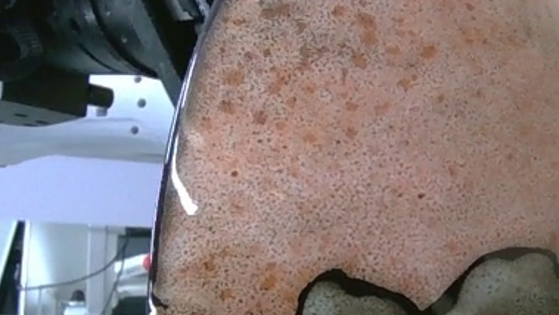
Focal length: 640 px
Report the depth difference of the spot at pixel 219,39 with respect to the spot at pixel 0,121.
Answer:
-241 mm.
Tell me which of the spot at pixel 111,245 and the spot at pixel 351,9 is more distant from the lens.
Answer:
It would be the spot at pixel 111,245.
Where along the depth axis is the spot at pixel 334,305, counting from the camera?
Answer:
The depth is 84 mm.
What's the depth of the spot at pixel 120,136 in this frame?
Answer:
Estimated at 462 mm.
